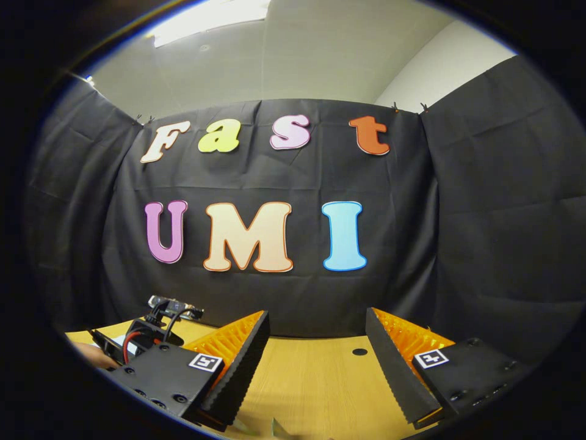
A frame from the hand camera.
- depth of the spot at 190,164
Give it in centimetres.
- 85 cm
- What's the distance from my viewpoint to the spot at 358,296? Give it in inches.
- 28 in
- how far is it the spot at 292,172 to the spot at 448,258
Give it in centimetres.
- 83 cm
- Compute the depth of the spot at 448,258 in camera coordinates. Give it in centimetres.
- 66 cm
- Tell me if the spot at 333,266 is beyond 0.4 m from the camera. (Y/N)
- Y
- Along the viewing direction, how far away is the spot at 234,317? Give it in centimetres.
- 70 cm
